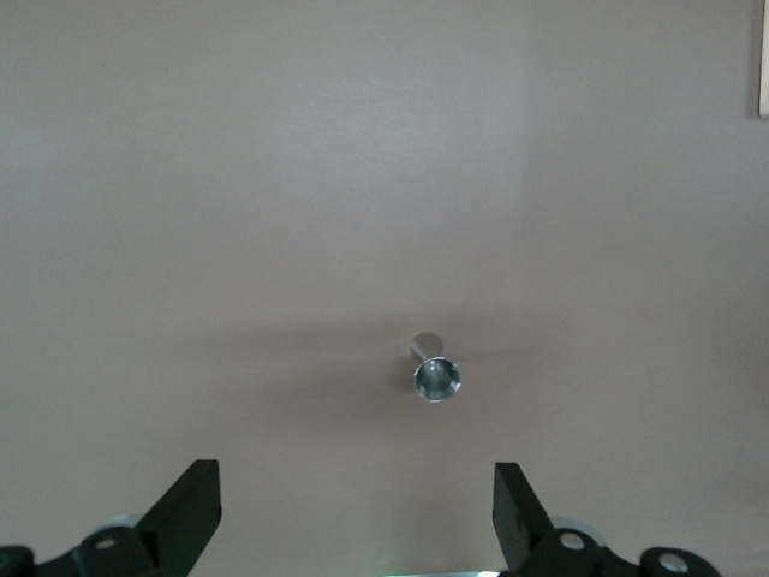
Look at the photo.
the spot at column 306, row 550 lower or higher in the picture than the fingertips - Lower.
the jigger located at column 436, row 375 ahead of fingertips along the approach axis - 38 centimetres.
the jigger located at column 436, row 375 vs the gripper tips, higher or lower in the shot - Higher.
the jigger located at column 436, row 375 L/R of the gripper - Right.
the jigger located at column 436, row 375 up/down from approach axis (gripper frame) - 7 centimetres down.
